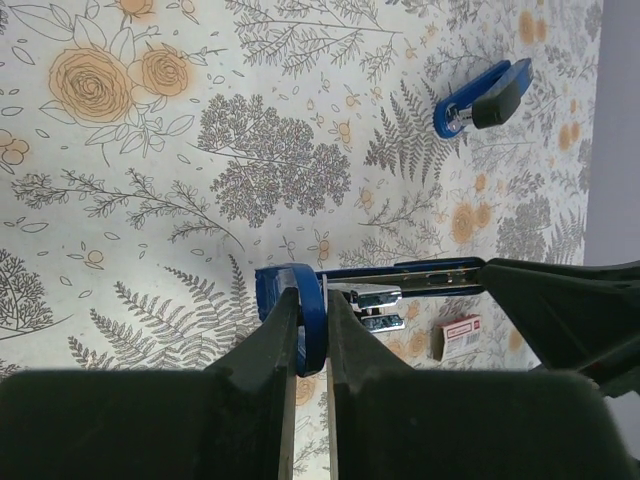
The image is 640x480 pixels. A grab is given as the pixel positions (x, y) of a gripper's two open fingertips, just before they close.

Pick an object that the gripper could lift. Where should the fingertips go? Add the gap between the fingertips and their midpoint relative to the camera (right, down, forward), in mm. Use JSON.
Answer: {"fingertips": [[474, 67], [494, 135]], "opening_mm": 73, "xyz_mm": [162, -142, 384]}

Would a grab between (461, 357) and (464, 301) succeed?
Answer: Yes

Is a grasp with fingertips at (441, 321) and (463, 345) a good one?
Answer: No

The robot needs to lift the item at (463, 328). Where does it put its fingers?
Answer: [[444, 374], [456, 296]]

